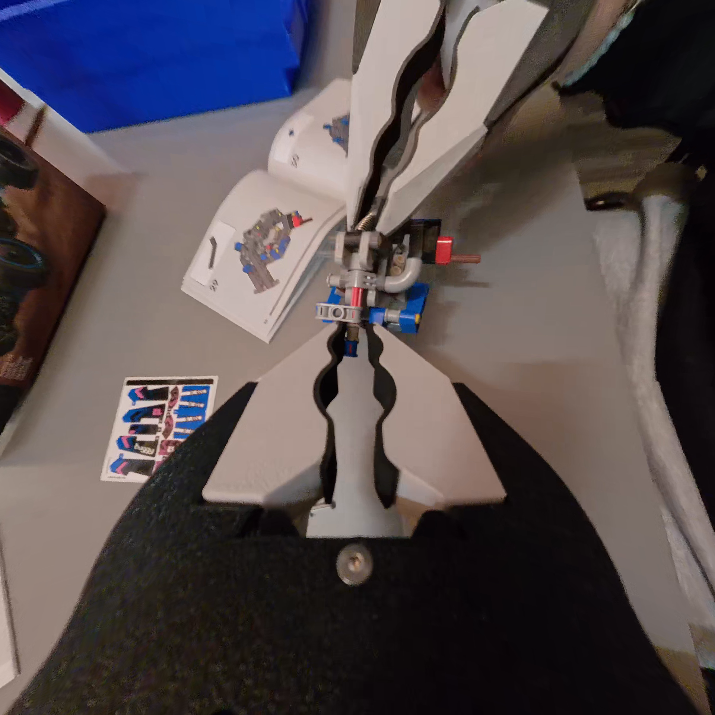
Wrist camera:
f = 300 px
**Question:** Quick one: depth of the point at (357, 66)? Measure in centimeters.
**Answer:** 12.9 centimeters

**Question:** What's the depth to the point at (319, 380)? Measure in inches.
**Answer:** 3.9 inches

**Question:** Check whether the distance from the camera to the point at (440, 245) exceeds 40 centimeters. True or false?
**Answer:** false

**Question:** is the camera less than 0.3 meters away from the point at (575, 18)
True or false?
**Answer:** true

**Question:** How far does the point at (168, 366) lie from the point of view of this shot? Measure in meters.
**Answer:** 0.244 meters

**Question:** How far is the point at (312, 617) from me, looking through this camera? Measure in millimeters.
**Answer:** 44 millimeters

